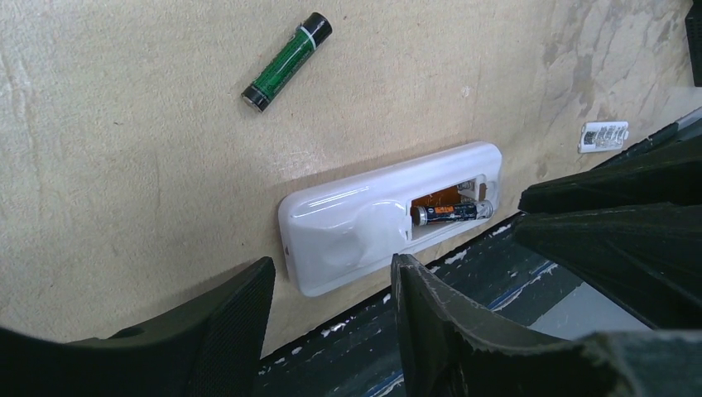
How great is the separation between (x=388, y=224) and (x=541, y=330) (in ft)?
0.812

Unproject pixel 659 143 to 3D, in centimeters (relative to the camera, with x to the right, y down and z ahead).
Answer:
(31.1, -6.0, 36.1)

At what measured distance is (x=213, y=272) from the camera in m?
0.147

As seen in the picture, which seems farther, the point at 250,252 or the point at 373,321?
the point at 373,321

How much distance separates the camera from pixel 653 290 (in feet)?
0.467

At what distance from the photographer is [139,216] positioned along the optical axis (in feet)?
0.414

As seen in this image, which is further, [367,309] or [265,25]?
[367,309]

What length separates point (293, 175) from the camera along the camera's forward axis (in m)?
0.154

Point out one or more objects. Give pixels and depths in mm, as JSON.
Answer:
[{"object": "white remote control", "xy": [356, 223], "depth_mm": 154}]

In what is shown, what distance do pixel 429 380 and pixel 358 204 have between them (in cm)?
7.8

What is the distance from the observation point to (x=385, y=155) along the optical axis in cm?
17.9

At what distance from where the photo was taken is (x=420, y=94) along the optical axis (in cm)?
18.0

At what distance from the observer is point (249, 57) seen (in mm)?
131

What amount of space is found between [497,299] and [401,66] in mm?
191

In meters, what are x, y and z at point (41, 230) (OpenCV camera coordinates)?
(-0.100, 0.009, 0.112)

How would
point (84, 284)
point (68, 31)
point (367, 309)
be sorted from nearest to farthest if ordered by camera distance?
point (68, 31), point (84, 284), point (367, 309)

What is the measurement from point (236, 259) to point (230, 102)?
6.4cm

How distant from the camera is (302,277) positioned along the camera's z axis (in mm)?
151
